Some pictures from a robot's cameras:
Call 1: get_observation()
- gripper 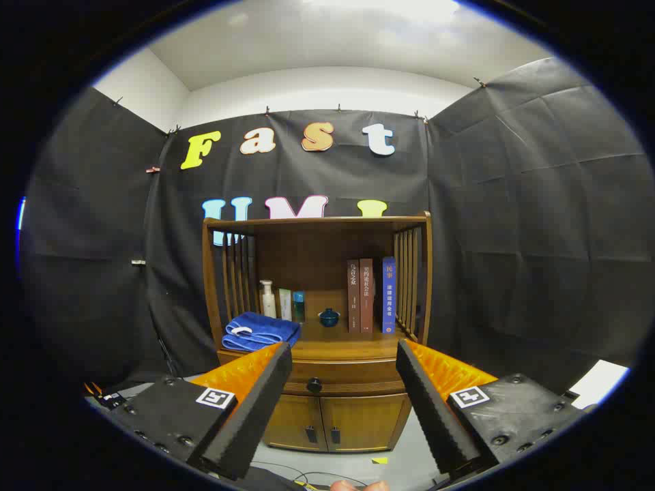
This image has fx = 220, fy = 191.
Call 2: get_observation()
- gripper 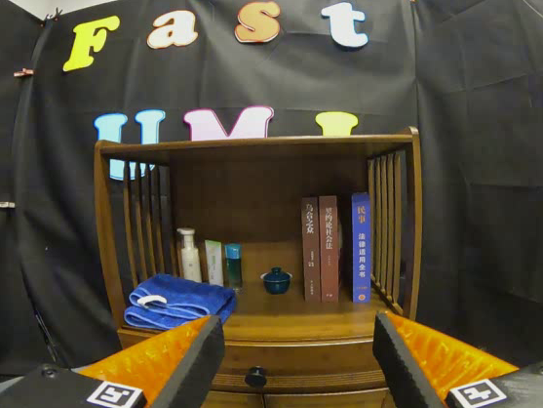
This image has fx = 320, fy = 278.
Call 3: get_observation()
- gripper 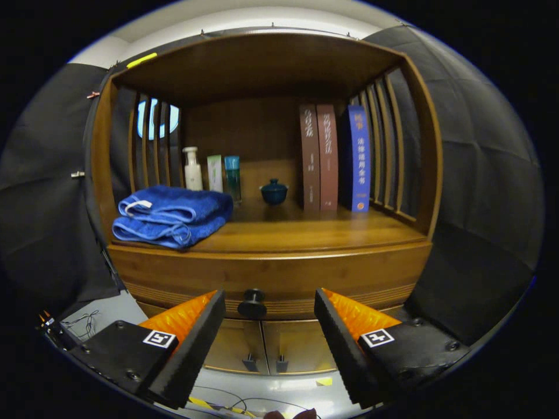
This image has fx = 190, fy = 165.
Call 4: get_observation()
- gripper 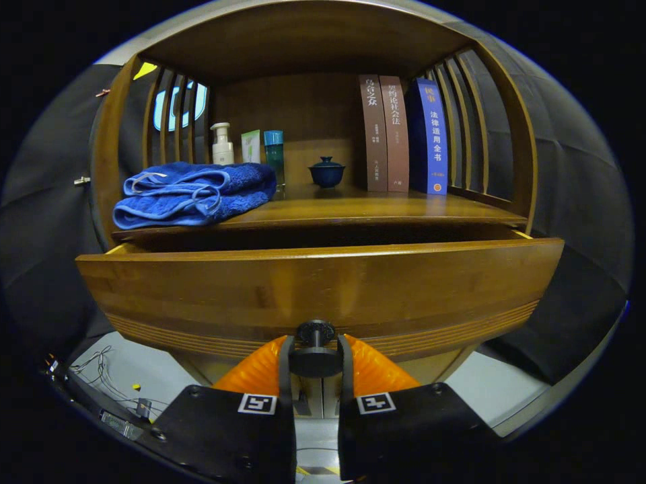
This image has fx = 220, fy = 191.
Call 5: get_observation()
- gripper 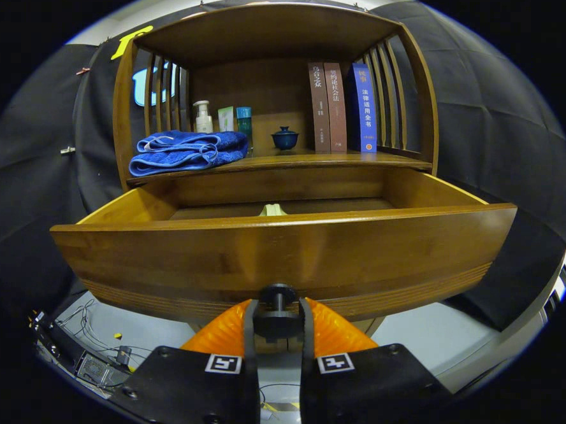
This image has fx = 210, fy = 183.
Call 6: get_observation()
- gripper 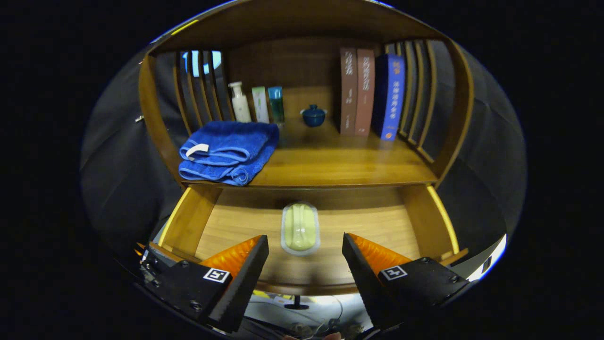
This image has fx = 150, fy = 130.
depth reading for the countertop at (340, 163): 0.274 m
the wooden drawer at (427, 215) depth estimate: 0.222 m
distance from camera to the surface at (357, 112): 0.318 m
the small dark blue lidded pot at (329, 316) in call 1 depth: 0.704 m
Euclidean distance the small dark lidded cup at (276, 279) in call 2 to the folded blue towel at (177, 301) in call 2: 0.250 m
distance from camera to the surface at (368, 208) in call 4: 0.219 m
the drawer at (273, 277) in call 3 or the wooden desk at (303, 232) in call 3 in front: the drawer
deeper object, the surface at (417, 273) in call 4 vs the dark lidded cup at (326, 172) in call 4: the dark lidded cup at (326, 172) in call 4
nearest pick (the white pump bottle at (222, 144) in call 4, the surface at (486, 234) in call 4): the surface at (486, 234) in call 4
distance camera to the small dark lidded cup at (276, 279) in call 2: 0.728 m
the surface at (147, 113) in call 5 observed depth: 0.319 m
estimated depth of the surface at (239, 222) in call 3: 0.341 m
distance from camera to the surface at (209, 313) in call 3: 0.100 m
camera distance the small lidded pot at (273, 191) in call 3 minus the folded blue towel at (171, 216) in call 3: 0.194 m
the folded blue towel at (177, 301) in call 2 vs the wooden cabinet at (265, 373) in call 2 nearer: the wooden cabinet
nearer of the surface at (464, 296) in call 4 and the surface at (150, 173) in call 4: the surface at (464, 296) in call 4
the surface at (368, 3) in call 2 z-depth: 1.208 m
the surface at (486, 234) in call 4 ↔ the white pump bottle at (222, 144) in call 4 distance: 0.470 m
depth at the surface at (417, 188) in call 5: 0.291 m
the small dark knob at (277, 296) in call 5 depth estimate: 0.132 m
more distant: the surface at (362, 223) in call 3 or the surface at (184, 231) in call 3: the surface at (362, 223) in call 3
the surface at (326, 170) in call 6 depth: 0.259 m
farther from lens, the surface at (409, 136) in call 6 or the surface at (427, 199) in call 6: the surface at (409, 136) in call 6
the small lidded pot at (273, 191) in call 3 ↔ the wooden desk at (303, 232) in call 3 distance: 0.188 m
